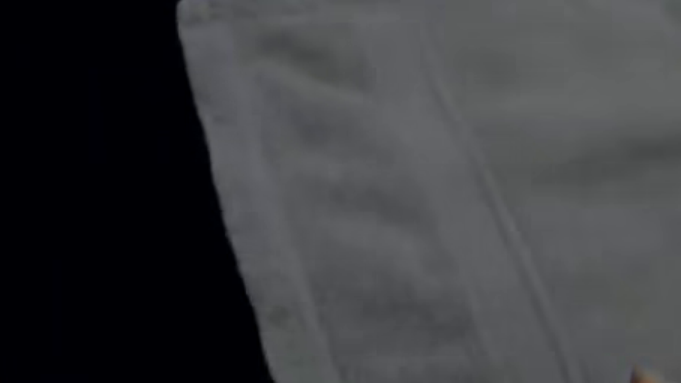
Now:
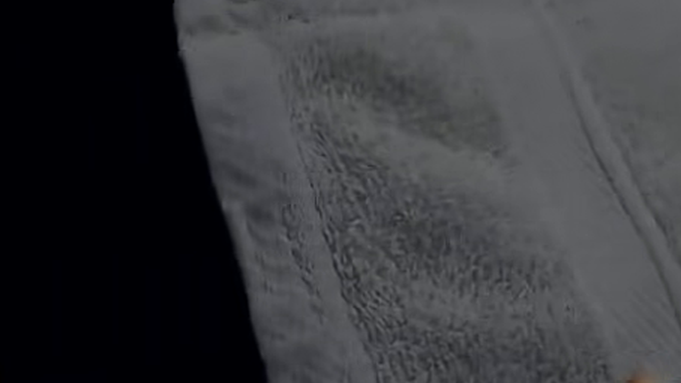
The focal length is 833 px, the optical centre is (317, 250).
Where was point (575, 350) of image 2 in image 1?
[409, 202]
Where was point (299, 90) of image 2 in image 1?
[249, 57]
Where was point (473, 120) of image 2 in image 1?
[355, 74]
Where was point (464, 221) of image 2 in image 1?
[343, 129]
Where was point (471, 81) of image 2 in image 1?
[357, 52]
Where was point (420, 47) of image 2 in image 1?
[327, 32]
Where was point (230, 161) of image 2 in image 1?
[205, 95]
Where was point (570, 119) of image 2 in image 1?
[422, 73]
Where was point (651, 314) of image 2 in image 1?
[466, 186]
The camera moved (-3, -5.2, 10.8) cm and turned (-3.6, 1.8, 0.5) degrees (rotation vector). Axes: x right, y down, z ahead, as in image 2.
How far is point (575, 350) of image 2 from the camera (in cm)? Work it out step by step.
In image 1: (409, 202)
Lens distortion: too large to triangulate
Depth by eye ≈ 15.7 cm
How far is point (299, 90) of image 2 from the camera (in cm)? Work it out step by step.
In image 1: (249, 57)
Lens distortion: small
Corrected for the turn = (249, 57) rotated by (3.6, -1.8, -0.5) degrees = (219, 1)
Disparity in y = 1 - 90 = -89 px
Pixels from centre = 1 - 250 = -249 px
Depth = (focal length · move down - pixels from centre · move ahead) / disparity = (833 · (-5.2) - (-249) · 10.8) / (-89) = (-4331.6 - (-2689.2)) / (-89) = -1642.4 / (-89) = 18.5 cm
